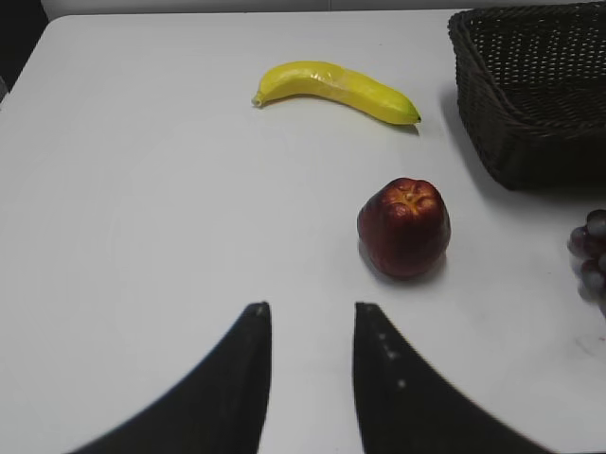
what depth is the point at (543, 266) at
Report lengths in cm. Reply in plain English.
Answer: I'd say 37.1 centimeters.
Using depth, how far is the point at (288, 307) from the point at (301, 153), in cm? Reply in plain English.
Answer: My estimate is 17.0 centimeters.
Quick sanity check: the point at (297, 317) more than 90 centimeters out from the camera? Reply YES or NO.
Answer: NO
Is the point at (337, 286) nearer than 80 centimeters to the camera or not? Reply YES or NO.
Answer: YES
